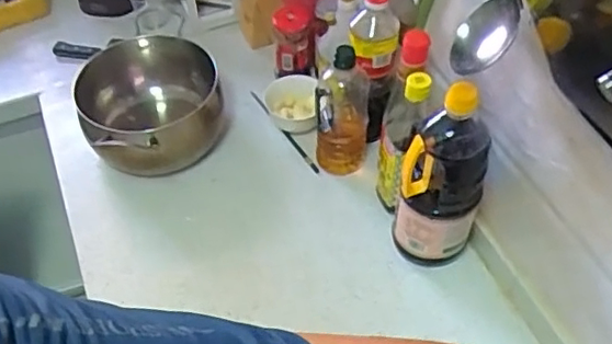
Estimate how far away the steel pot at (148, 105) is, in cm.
113.4
